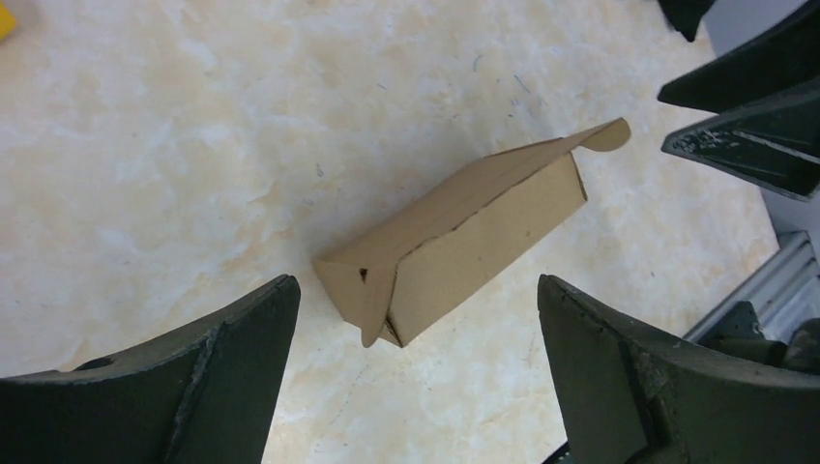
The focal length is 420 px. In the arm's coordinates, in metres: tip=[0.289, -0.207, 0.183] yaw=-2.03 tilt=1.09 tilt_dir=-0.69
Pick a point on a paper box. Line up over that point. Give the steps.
Paper box: at (439, 268)
Going straight down, the gripper lands at: (320, 296)
Offset right in the picture: about 0.047 m
Offset up in the picture: about 0.015 m
Picture right, in the arm's axes = (cos(yaw), sin(yaw)) = (cos(-2.03), sin(-2.03)) = (-0.443, -0.896)
Picture up, in the arm's axes = (-sin(yaw), cos(yaw)) = (0.896, -0.443)
Move = offset right * picture right + offset up * picture up = 0.047 * (-0.443, -0.896) + 0.015 * (0.896, -0.443) = (-0.007, -0.049) m
Target = tip + move = (0.289, -0.207) + (-0.007, -0.049) = (0.282, -0.256) m
Length of the move = sqrt((-0.007)^2 + (-0.049)^2) = 0.049 m
Lined up already (within 0.02 m)? 0.049 >= 0.02, so no
